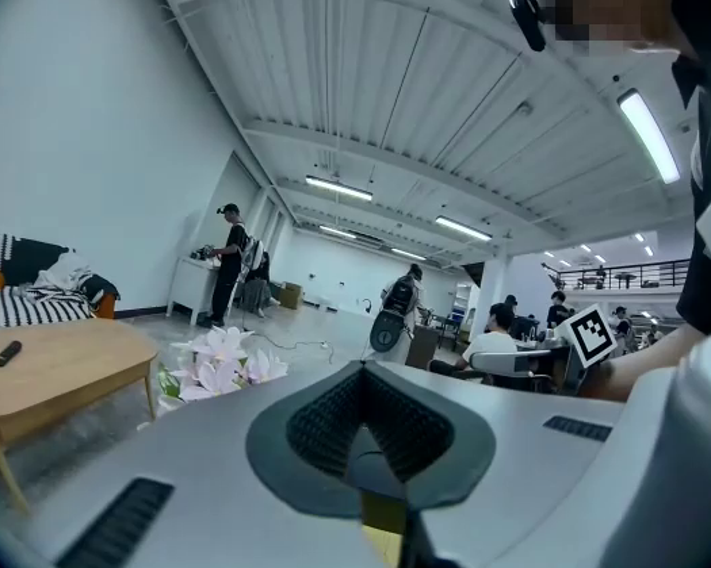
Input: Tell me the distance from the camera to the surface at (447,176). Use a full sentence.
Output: In camera coordinates, the surface at (447,176) has a depth of 2.43 m.
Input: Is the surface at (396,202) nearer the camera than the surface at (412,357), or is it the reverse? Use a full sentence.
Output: Comparing how far the surface at (396,202) and the surface at (412,357) are from the camera, the nearer is the surface at (412,357).
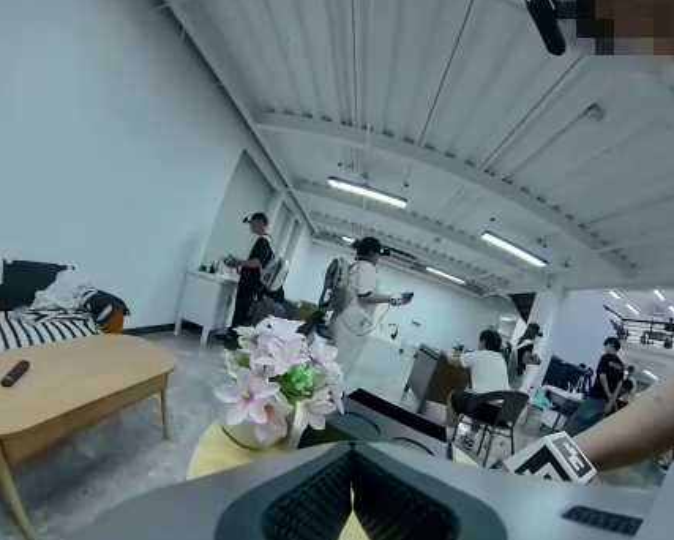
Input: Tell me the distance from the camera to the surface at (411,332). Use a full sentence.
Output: In camera coordinates, the surface at (411,332) has a depth of 4.71 m.
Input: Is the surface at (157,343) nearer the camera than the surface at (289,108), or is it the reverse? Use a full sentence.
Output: Comparing how far the surface at (157,343) and the surface at (289,108) are from the camera, the nearer is the surface at (157,343).
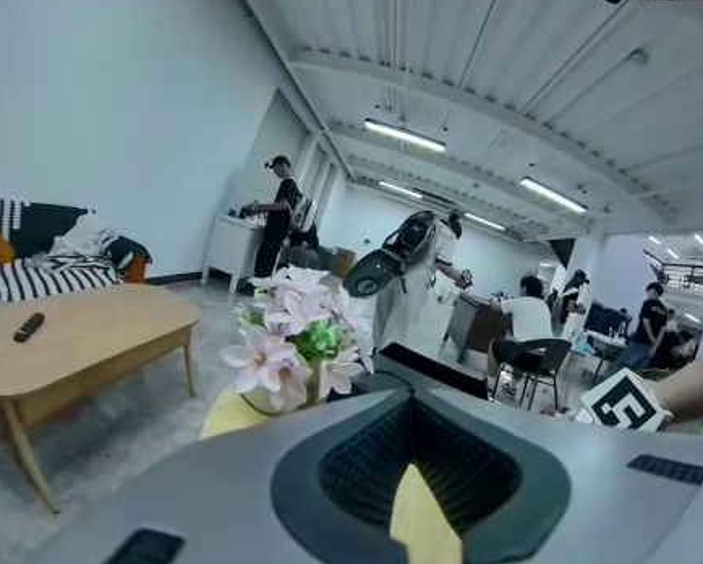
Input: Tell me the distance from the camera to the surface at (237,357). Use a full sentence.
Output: In camera coordinates, the surface at (237,357) has a depth of 0.25 m.
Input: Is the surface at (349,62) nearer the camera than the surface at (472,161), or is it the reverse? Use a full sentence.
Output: Comparing how far the surface at (349,62) and the surface at (472,161) are from the camera, the nearer is the surface at (349,62).
